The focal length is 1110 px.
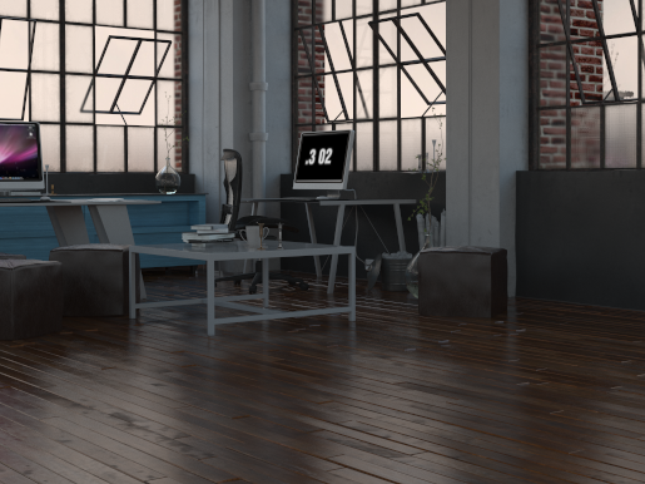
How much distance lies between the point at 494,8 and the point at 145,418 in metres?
4.79

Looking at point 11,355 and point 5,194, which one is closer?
point 11,355

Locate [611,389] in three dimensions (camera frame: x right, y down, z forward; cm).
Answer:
(116, 59, 444)

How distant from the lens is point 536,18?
7.88 meters

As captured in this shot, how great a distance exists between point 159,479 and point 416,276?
4.53 m

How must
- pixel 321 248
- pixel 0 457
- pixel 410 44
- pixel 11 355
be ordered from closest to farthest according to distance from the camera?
pixel 0 457 < pixel 11 355 < pixel 321 248 < pixel 410 44

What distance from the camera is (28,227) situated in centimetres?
911

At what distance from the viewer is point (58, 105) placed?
9.98 meters

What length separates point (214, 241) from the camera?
669 cm

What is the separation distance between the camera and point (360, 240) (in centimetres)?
941

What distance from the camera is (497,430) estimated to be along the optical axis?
3.74 meters

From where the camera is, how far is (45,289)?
20.2 ft

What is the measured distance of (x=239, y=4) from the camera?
395 inches

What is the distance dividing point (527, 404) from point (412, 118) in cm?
513

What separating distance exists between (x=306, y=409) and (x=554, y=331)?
95.3 inches

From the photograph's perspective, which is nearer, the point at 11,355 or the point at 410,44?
the point at 11,355

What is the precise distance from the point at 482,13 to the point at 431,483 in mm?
5380

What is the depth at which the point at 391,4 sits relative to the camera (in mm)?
9223

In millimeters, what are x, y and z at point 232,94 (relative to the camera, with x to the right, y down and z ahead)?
(-814, -1334, 10051)

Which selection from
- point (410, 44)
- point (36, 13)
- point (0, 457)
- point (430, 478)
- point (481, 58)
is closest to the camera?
point (430, 478)

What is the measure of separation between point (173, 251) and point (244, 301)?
1469mm

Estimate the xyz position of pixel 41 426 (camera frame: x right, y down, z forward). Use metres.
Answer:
(-0.96, 0.63, 3.88)

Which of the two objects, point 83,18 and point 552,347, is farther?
point 83,18
